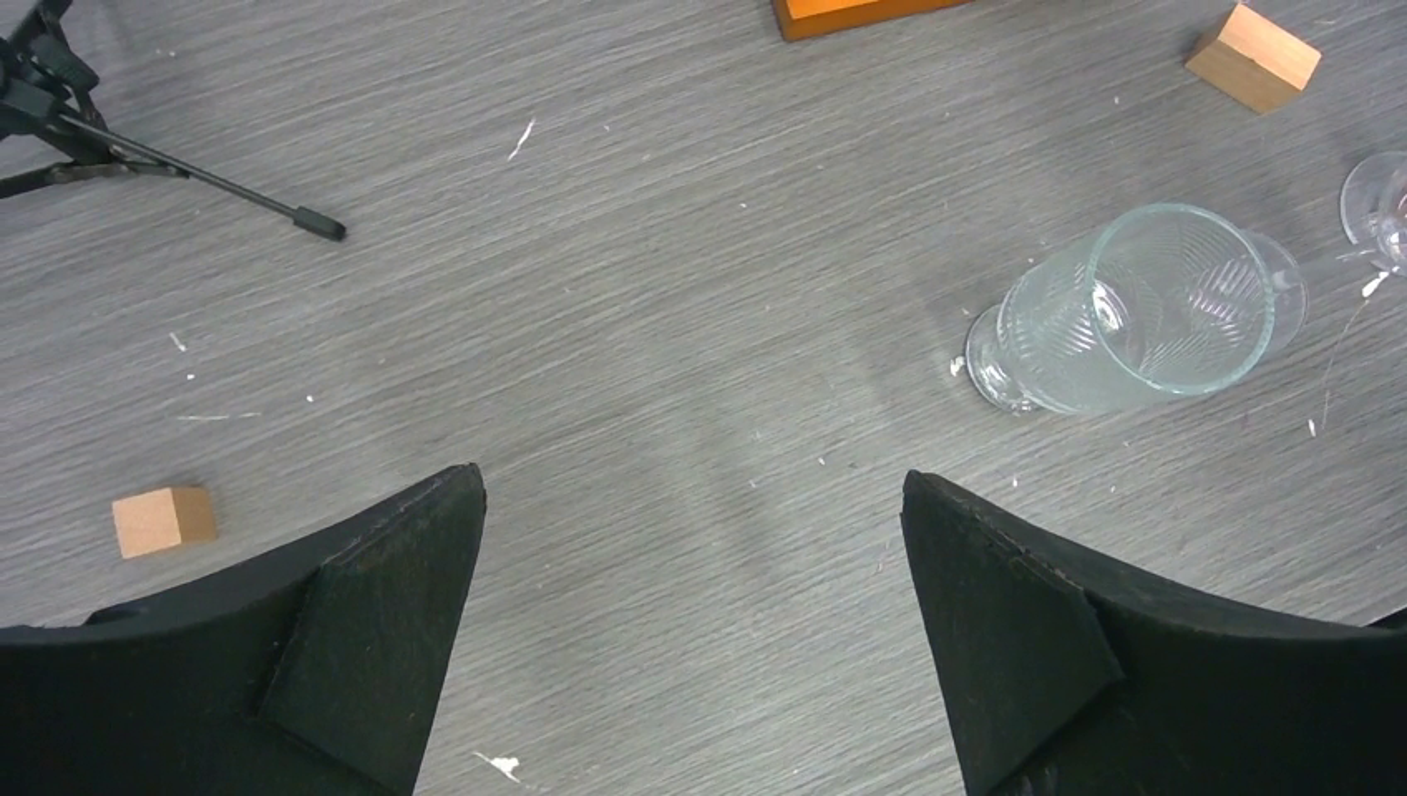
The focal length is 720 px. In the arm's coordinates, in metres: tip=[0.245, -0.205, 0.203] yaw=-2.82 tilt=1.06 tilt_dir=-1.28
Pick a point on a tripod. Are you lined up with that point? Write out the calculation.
Tripod: pixel (45, 75)
Going straight down, the gripper lands at: (667, 513)
Gap right in the picture ~ -0.249 m
Gap up in the picture ~ 0.167 m
Picture right, in the arm's axes = (cos(yaw), sin(yaw)) = (cos(-2.82), sin(-2.82)) = (-0.949, -0.316)
Picture up, in the arm's axes = (-sin(yaw), cos(yaw)) = (0.316, -0.949)
Move = gap right * picture right + gap up * picture up = -0.249 * (-0.949, -0.316) + 0.167 * (0.316, -0.949) = (0.289, -0.080) m
New position = tip + move = (0.245, -0.205) + (0.289, -0.080) = (0.534, -0.285) m
Distance to move = sqrt(0.289**2 + (-0.080)**2) = 0.300 m
Lined up (within 0.02 m)? 0.300 >= 0.02, so no
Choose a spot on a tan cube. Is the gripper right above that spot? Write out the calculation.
Tan cube: pixel (163, 518)
Going straight down, the gripper lands at: (667, 513)
Gap right in the picture ~ -0.210 m
Gap up in the picture ~ -0.005 m
Picture right, in the arm's axes = (cos(yaw), sin(yaw)) = (cos(-2.82), sin(-2.82)) = (-0.949, -0.316)
Picture up, in the arm's axes = (-sin(yaw), cos(yaw)) = (0.316, -0.949)
Move = gap right * picture right + gap up * picture up = -0.210 * (-0.949, -0.316) + (-0.005) * (0.316, -0.949) = (0.198, 0.071) m
New position = tip + move = (0.245, -0.205) + (0.198, 0.071) = (0.443, -0.134) m
Distance to move = sqrt(0.198**2 + 0.071**2) = 0.210 m
Lined up (within 0.02 m)? 0.210 >= 0.02, so no
